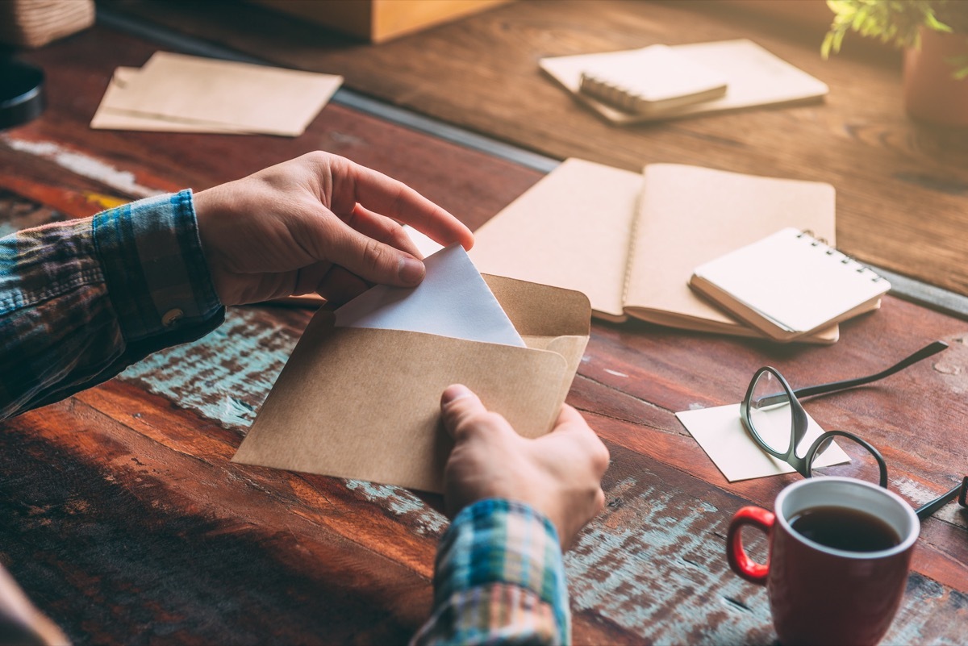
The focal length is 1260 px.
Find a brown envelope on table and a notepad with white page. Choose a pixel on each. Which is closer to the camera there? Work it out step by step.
Brown envelope on table: pixel (406, 383), depth ≈ 69.1 cm
Notepad with white page: pixel (718, 56), depth ≈ 122.5 cm
Depths: 69.1 < 122.5
Answer: brown envelope on table
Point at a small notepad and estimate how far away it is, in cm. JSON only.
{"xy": [790, 285], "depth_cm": 83.2}
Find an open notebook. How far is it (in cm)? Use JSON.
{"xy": [648, 237], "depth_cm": 89.5}
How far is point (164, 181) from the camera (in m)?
0.963
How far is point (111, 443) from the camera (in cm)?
71.8
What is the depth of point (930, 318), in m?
0.847
